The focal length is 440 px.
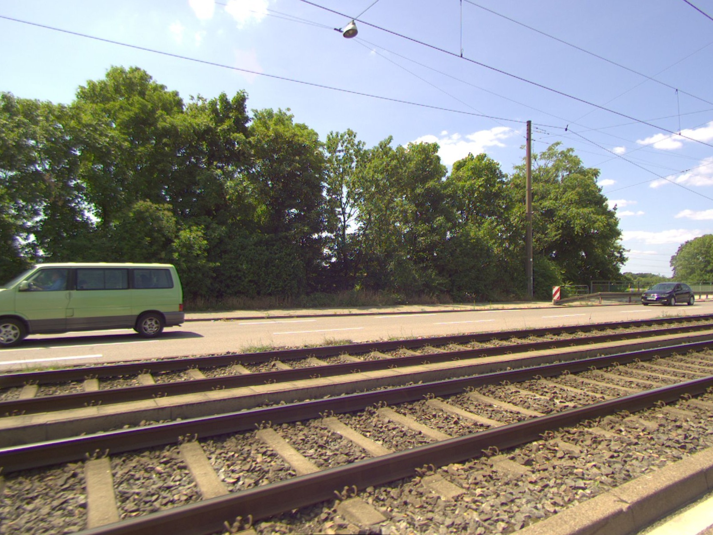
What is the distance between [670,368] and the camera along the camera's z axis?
6986 millimetres

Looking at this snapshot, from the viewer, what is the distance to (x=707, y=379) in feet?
19.2

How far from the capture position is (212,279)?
39.8 ft

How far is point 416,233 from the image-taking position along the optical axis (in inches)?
1177

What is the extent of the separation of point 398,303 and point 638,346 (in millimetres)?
14897

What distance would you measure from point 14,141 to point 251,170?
993 centimetres

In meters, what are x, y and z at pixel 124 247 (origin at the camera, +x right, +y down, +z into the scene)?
(-9.96, -0.83, 18.61)

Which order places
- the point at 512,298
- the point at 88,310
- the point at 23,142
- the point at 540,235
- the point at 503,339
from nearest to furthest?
the point at 503,339 → the point at 88,310 → the point at 23,142 → the point at 512,298 → the point at 540,235

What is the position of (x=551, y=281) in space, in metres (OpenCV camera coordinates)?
(13.88, 0.99, 31.43)

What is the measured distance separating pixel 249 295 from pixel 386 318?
8.90 meters

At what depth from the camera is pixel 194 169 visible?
75.9 ft

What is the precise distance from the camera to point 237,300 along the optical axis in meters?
21.2

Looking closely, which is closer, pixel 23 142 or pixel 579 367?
pixel 579 367

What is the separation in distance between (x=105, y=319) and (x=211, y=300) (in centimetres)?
258

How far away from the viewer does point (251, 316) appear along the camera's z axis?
57.1 feet

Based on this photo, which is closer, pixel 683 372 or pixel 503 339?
pixel 683 372

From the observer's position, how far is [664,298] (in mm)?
27261

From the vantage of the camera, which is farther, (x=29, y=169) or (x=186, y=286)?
(x=29, y=169)

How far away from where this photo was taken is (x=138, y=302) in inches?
433

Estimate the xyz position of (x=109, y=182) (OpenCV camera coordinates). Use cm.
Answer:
(-1105, -364, 1945)

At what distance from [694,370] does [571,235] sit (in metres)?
32.6

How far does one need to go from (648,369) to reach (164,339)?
9.46 meters

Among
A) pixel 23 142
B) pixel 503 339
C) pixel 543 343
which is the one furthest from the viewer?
pixel 23 142
